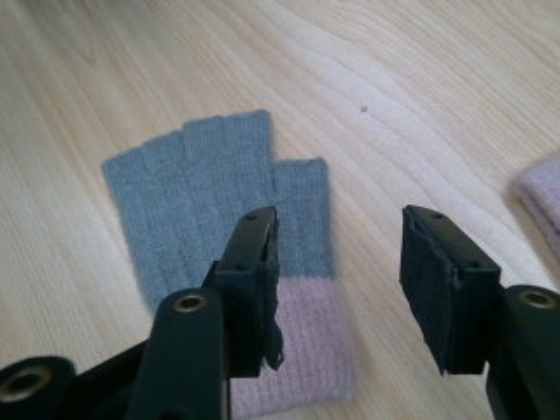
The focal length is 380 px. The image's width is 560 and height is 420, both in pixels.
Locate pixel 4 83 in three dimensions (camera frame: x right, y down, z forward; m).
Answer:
(-0.172, -0.080, 0.251)

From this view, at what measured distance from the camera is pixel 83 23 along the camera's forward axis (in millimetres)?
258

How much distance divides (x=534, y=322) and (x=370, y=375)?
0.12 metres

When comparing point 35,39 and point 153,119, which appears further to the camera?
point 35,39

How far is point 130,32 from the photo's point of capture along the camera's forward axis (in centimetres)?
25.0

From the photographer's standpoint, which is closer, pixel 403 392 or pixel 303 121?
pixel 403 392

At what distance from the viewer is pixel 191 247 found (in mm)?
191

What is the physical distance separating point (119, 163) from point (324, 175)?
0.11m

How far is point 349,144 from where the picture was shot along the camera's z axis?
8.02 inches

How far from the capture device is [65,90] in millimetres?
243

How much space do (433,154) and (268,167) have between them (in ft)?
0.28

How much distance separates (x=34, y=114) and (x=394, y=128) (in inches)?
8.44

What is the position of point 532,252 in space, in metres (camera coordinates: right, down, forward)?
(0.121, 0.021, 0.173)

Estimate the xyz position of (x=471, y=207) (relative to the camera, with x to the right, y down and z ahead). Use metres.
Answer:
(0.096, -0.001, 0.184)

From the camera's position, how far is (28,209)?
8.69 inches

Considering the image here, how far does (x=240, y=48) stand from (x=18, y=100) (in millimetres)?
141

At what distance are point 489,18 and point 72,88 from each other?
0.26 meters

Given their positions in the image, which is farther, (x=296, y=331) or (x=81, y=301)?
(x=81, y=301)

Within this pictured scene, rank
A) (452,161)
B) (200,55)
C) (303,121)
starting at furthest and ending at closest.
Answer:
(200,55)
(303,121)
(452,161)

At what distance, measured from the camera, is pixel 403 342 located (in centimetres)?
17.1

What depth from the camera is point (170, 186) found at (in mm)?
204

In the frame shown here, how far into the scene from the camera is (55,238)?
0.21 metres

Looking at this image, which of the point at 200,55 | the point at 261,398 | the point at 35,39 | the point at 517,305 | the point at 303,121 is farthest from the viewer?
the point at 35,39
